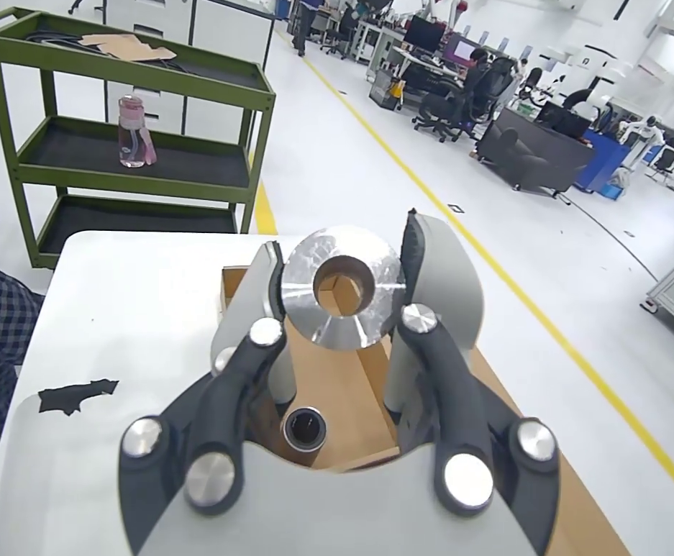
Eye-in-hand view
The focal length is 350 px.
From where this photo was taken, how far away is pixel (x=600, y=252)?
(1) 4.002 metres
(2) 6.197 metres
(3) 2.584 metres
(3) 2.584 metres
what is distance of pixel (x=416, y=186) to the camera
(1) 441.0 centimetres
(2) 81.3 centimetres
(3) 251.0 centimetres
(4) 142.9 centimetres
(3) 251.0 centimetres
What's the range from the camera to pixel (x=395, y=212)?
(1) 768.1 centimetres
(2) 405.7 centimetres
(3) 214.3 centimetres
(3) 214.3 centimetres
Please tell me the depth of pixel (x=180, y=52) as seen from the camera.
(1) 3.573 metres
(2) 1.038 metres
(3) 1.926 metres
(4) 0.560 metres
(2) 1.038 metres
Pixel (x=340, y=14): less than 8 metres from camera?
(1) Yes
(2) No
(1) Yes
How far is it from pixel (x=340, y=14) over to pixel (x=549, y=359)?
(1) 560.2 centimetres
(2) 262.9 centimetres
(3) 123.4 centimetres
(1) 560.2 centimetres
